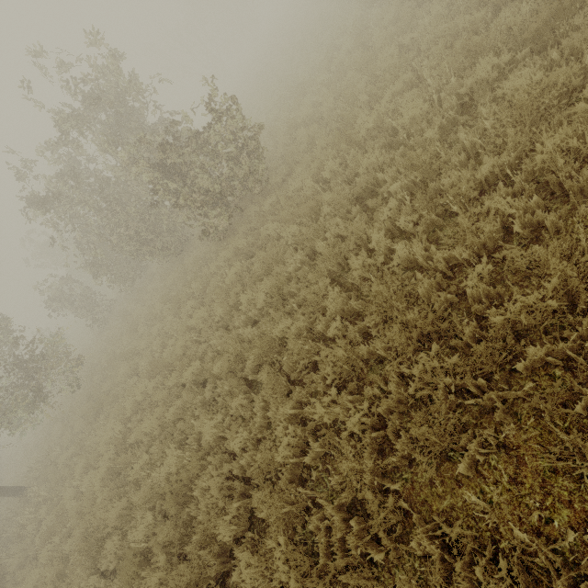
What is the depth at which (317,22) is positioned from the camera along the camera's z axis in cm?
1739

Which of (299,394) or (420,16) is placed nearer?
(299,394)

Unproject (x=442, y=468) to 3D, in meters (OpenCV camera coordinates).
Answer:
(1.55, 1.82, 3.08)

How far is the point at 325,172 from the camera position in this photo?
703 centimetres

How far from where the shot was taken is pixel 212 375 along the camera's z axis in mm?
6633

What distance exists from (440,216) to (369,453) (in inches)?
143

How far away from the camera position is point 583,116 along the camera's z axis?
335 centimetres

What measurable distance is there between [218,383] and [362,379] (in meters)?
3.38

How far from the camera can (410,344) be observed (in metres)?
3.45

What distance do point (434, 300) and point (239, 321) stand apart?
449cm

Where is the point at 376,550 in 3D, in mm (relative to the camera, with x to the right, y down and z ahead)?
(850, 2654, 3039)

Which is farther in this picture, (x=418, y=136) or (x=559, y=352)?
(x=418, y=136)

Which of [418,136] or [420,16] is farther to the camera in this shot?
[420,16]

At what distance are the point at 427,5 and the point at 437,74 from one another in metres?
3.96

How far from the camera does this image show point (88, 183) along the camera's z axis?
12.0m

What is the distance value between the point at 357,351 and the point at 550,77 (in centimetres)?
450

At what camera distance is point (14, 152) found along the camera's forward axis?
11594 mm

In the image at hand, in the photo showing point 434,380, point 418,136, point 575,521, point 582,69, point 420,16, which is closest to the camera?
point 575,521

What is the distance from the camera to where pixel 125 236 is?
13.2 meters

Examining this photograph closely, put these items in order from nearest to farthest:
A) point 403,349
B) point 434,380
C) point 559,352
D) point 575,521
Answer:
point 575,521, point 559,352, point 434,380, point 403,349

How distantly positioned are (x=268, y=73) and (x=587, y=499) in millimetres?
26674

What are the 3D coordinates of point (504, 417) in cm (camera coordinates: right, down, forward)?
(200, 117, 279)

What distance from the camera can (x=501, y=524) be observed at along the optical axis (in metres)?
2.61
